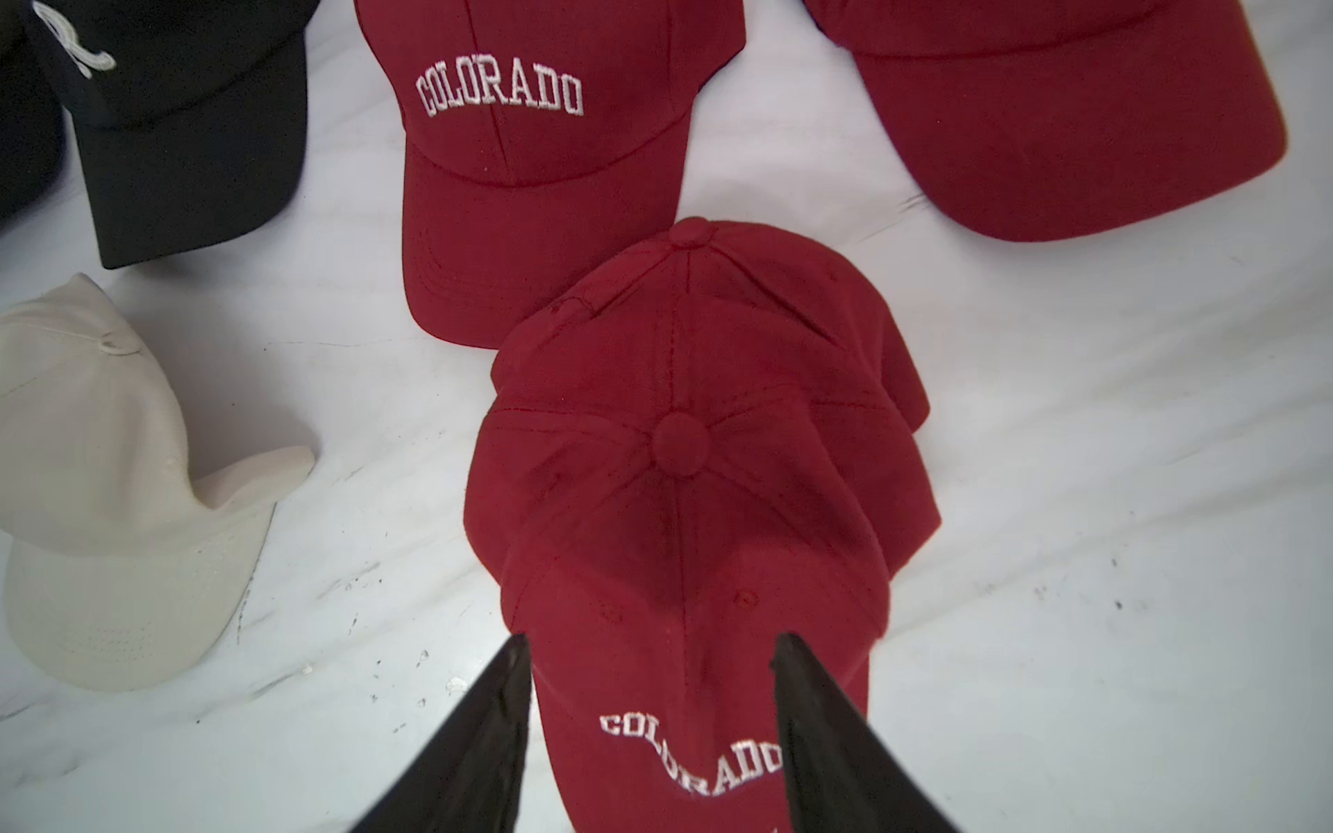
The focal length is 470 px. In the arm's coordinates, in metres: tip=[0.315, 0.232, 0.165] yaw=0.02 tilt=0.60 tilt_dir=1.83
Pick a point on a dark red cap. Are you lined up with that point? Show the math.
Dark red cap: pixel (1071, 116)
Spot straight below the gripper: (673, 612)
Error right in the image ≈ 0.164 m
Error up in the image ≈ 0.175 m
Image right, in the arm's axes = (cos(yaw), sin(yaw)) = (cos(0.02), sin(0.02)) = (1.000, 0.020)
Image up, in the arm's axes = (-sin(yaw), cos(yaw)) = (-0.020, 1.000)
Move = error right × image right + error up × image up = 0.164 × (1.000, 0.020) + 0.175 × (-0.020, 1.000) = (0.161, 0.178) m
New position = tip + move = (0.315, 0.232) + (0.161, 0.178) = (0.476, 0.410) m
Distance to move = √(0.161² + 0.178²) = 0.240 m
Lined up (within 0.02 m)? 0.240 ≥ 0.02, so no
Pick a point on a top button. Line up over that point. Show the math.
Top button: pixel (691, 232)
Spot straight below the gripper: (673, 612)
Error right in the image ≈ 0.003 m
Error up in the image ≈ 0.114 m
Image right, in the arm's axes = (cos(yaw), sin(yaw)) = (cos(0.02), sin(0.02)) = (1.000, 0.020)
Image up, in the arm's axes = (-sin(yaw), cos(yaw)) = (-0.020, 1.000)
Move = error right × image right + error up × image up = 0.003 × (1.000, 0.020) + 0.114 × (-0.020, 1.000) = (0.001, 0.114) m
New position = tip + move = (0.315, 0.232) + (0.001, 0.114) = (0.316, 0.346) m
Distance to move = √(0.001² + 0.114²) = 0.114 m
Lined up to begin with (within 0.02 m)? 0.114 ≥ 0.02, so no
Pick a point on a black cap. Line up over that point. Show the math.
Black cap: pixel (178, 82)
Spot straight below the gripper: (673, 612)
Error right in the image ≈ -0.291 m
Error up in the image ≈ 0.235 m
Image right, in the arm's axes = (cos(yaw), sin(yaw)) = (cos(0.02), sin(0.02)) = (1.000, 0.020)
Image up, in the arm's axes = (-sin(yaw), cos(yaw)) = (-0.020, 1.000)
Move = error right × image right + error up × image up = -0.291 × (1.000, 0.020) + 0.235 × (-0.020, 1.000) = (-0.296, 0.229) m
New position = tip + move = (0.315, 0.232) + (-0.296, 0.229) = (0.019, 0.461) m
Distance to move = √((-0.296)² + 0.229²) = 0.374 m
Lined up to begin with (within 0.02 m)? 0.374 ≥ 0.02, so no
